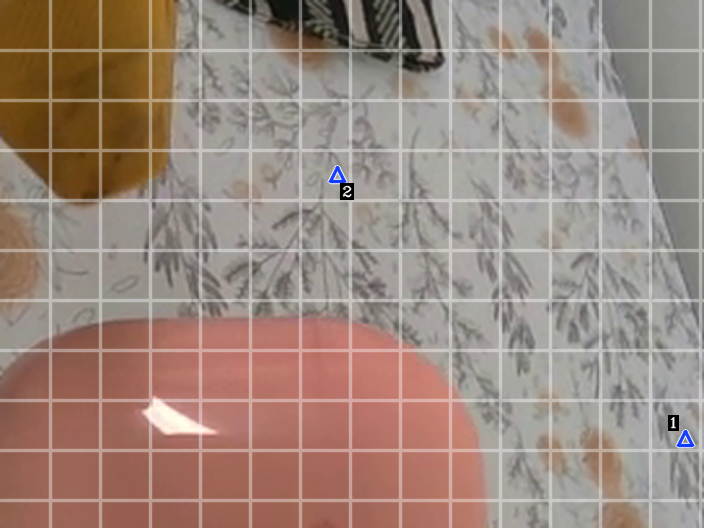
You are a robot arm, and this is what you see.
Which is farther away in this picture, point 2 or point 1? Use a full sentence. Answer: Between point 2 and point 1, the more distant from the lens is point 1.
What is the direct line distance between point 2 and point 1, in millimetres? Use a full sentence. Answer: Measured point to point, point 2 and point 1 are 253mm apart.
